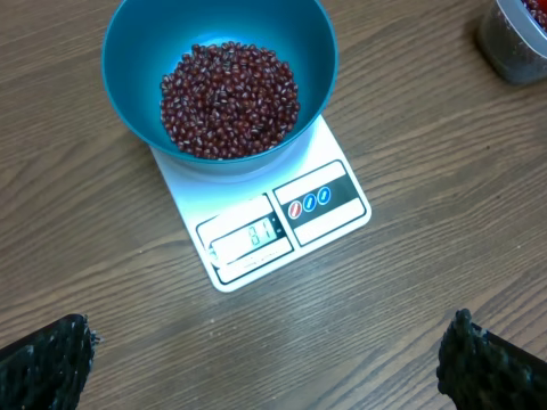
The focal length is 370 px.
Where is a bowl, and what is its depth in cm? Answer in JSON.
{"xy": [155, 29], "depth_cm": 29.7}
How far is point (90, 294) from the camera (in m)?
0.315
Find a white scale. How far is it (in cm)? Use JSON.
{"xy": [264, 215], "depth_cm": 31.8}
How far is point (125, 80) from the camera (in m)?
0.277
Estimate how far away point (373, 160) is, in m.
0.356
